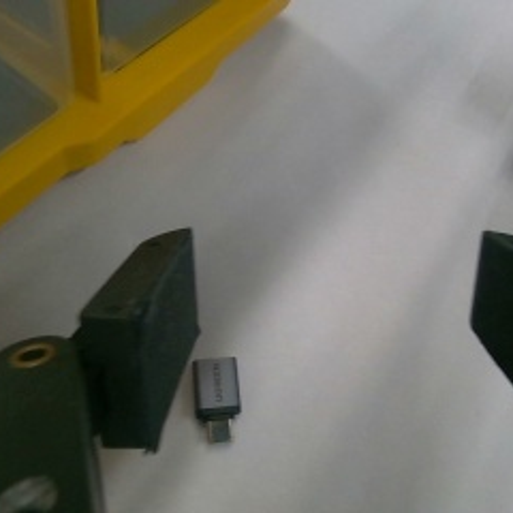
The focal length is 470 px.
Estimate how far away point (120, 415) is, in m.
0.073
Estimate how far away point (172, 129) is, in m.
0.200
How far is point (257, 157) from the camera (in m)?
0.207
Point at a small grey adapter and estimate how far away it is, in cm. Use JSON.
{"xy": [216, 392], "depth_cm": 15.0}
